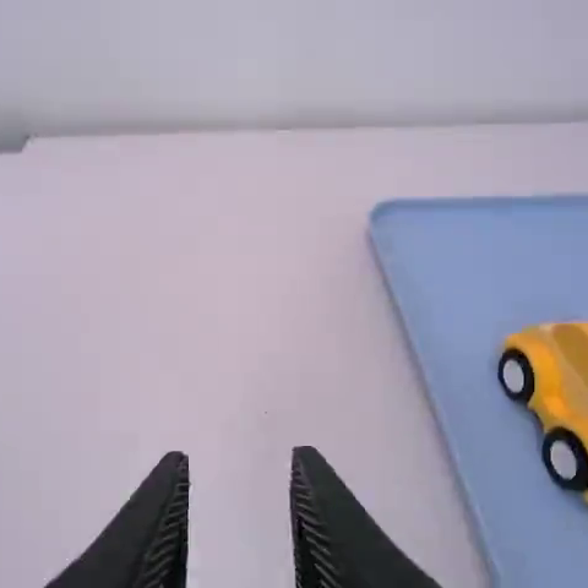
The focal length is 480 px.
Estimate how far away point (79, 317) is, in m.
0.32
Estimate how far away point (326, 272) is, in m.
0.35
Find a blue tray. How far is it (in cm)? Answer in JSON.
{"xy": [484, 268], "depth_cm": 33.9}
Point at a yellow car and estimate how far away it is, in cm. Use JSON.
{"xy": [565, 370], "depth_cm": 23.0}
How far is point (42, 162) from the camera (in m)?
0.47
